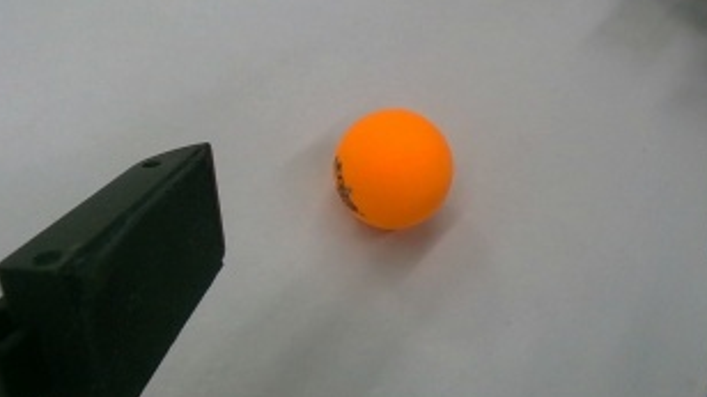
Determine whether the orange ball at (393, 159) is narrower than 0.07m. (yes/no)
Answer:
yes
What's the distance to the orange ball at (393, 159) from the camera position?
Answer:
roughly 0.154m
